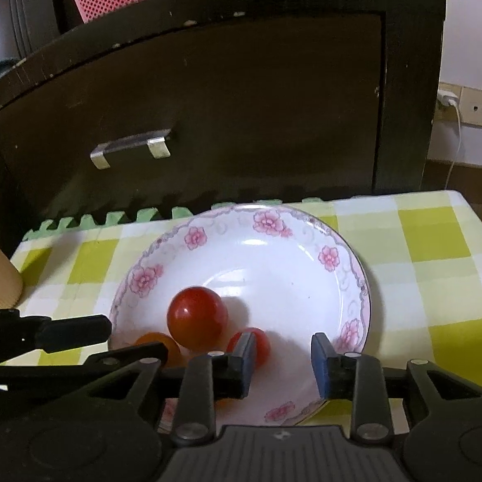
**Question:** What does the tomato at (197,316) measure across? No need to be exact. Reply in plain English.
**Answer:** 4 cm, roughly.

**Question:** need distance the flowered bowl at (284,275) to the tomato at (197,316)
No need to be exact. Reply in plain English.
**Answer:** ~8 cm

